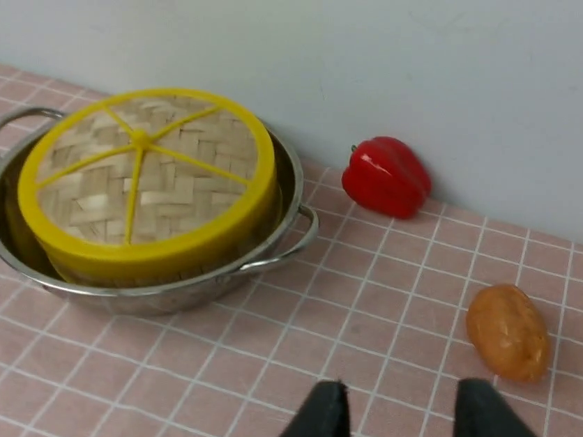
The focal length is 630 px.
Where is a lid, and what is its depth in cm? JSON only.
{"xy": [148, 171], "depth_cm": 54.3}
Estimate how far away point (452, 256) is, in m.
0.648
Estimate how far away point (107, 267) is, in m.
0.507
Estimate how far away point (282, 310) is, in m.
0.585
